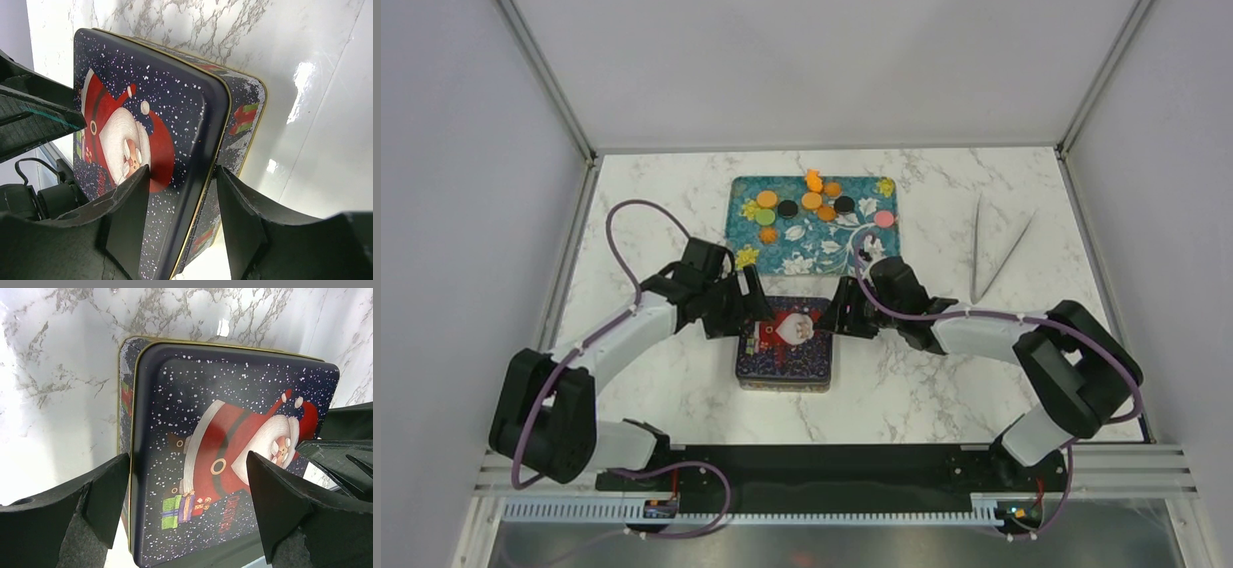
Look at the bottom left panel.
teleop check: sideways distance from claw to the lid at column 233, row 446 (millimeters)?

32mm right

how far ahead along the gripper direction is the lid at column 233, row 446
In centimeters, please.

about 1.2cm

